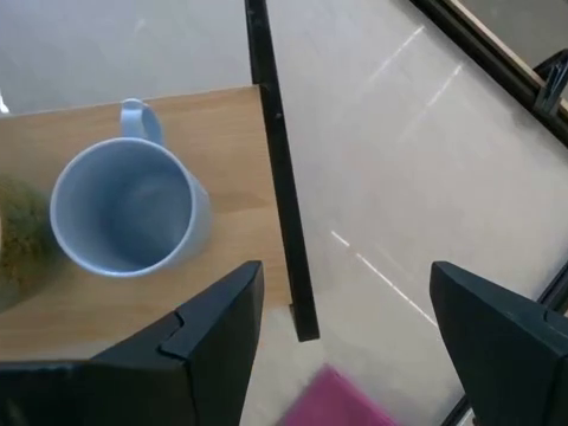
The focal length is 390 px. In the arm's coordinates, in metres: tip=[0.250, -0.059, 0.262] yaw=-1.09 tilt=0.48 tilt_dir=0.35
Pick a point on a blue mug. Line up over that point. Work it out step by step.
Blue mug: pixel (122, 225)
Going straight down, the gripper lands at: (313, 265)
Offset right in the picture ≈ -0.159 m
Offset up in the picture ≈ 0.032 m
Picture right, in the arm's axes = (cos(yaw), sin(yaw)) = (cos(-1.09), sin(-1.09)) = (0.462, -0.887)
Picture up, in the arm's axes = (-sin(yaw), cos(yaw)) = (0.887, 0.462)
Move = offset right * picture right + offset up * picture up = -0.159 * (0.462, -0.887) + 0.032 * (0.887, 0.462) = (-0.045, 0.156) m
New position = tip + move = (0.250, -0.059) + (-0.045, 0.156) = (0.205, 0.097) m
Length of the move = sqrt((-0.045)^2 + 0.156^2) = 0.162 m
Lined up already (within 0.02 m)? 0.162 >= 0.02, so no
